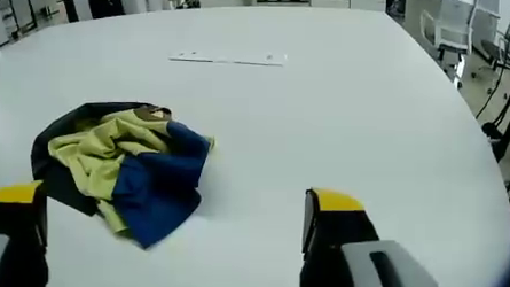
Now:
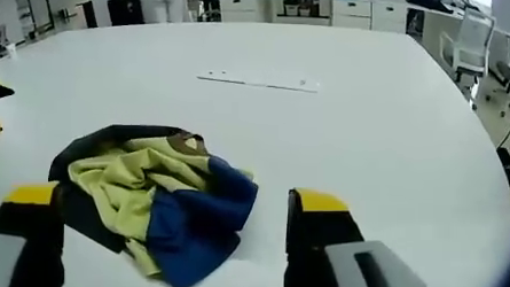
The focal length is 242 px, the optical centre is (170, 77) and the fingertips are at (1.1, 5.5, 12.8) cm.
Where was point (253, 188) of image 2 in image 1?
[206, 144]
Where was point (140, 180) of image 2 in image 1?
[111, 149]
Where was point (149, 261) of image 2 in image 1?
[117, 219]
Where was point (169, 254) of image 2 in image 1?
[133, 210]
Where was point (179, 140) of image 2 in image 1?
[145, 111]
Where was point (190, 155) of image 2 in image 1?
[152, 121]
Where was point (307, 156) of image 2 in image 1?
[271, 124]
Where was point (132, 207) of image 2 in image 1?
[102, 172]
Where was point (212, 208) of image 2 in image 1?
[172, 167]
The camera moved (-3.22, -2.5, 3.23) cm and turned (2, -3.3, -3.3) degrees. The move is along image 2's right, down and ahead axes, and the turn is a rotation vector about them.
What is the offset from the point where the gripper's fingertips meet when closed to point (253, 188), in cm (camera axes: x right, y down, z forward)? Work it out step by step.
Same point in image 1: (206, 144)
Lens distortion: too large to triangulate
Depth ~ 20.4 cm
Right of the camera ~ 7.9 cm
Down from the camera ~ 10.6 cm
Offset = (right, down, depth) - fingertips = (7.9, 10.6, 20.4) - (1.1, 5.5, 12.8) = (6.8, 5.1, 7.6) cm
Between the fingers? no
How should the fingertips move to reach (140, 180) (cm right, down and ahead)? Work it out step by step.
Same point in image 1: (111, 149)
Lens distortion: too large to triangulate
Depth ~ 29.4 cm
Right of the camera ~ -4.0 cm
Down from the camera ~ 13.5 cm
Offset = (right, down, depth) - fingertips = (-4.0, 13.5, 29.4) - (1.1, 5.5, 12.8) = (-5.1, 8.0, 16.6) cm
Between the fingers? no
